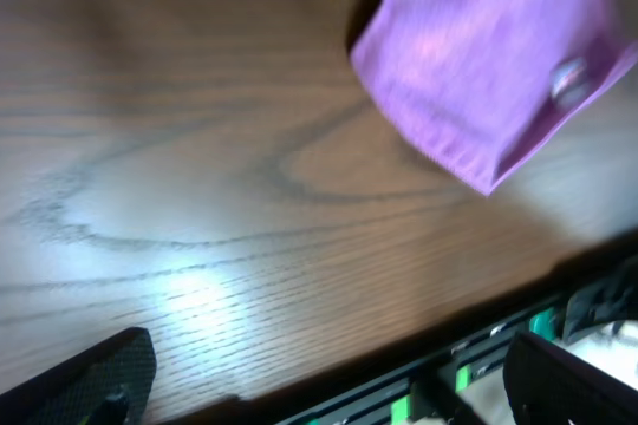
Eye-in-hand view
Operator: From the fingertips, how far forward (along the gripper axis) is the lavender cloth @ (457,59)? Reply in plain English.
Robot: 181 mm more.
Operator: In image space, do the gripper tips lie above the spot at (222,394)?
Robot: Yes.
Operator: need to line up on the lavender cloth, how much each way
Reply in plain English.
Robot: Adjust 81 mm right and 54 mm up.
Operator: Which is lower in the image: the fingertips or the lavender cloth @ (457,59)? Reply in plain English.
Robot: The fingertips are lower in the image.
